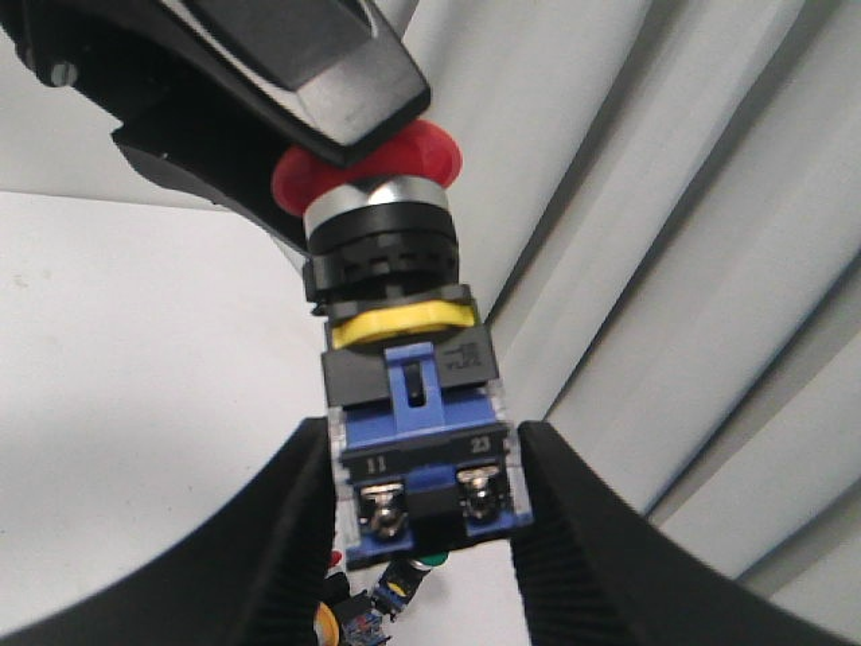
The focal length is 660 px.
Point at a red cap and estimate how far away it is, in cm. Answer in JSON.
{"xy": [365, 170], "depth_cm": 11.6}
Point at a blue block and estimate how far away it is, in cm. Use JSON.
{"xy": [424, 456], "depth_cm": 10.1}
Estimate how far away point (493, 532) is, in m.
0.101
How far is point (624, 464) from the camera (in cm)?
54.2
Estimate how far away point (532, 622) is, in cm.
10.1
